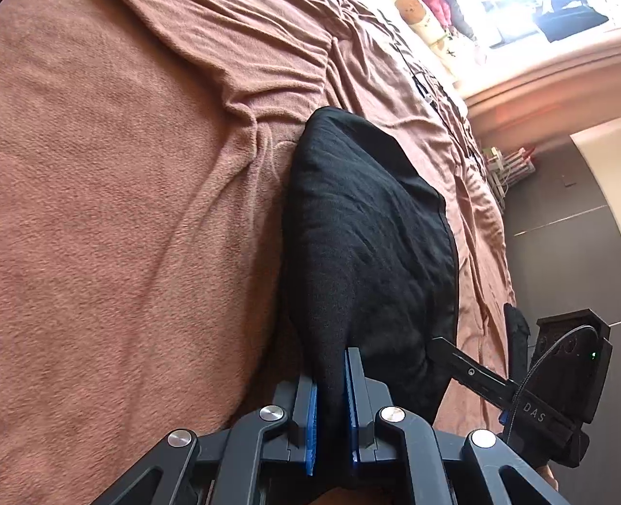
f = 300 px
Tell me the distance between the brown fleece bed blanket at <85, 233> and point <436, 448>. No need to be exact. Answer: 14 cm.
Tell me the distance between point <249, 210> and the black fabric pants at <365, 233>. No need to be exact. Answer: 6 cm.
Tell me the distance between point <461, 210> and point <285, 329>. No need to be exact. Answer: 52 cm.
